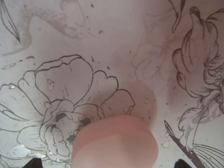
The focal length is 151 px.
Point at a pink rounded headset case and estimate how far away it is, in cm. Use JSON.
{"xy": [113, 151], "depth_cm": 9.6}
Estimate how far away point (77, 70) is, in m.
0.101
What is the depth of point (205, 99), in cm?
12.8
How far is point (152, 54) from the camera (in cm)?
10.7
